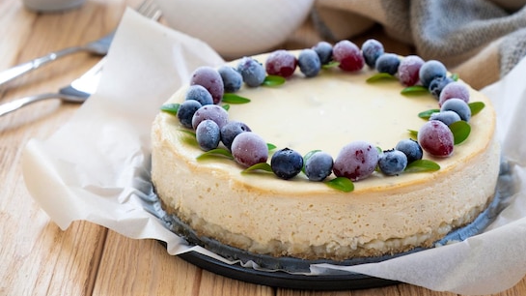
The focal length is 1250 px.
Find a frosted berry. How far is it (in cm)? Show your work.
Pixel: (356, 161)
Edge pixels: (334, 172), (376, 150)
Span in the image = √((376 − 334)² + (172 − 150)²) = 47 px
Physical span ≈ 2.6 cm
Distance = focal length × physical span ÷ span in the image = 1250 × 2.6 ÷ 47 = 69.1 cm
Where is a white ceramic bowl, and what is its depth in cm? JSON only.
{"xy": [238, 10], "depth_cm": 92.7}
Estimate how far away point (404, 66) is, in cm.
80.3
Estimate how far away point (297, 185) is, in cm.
67.9
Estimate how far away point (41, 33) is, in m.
1.02
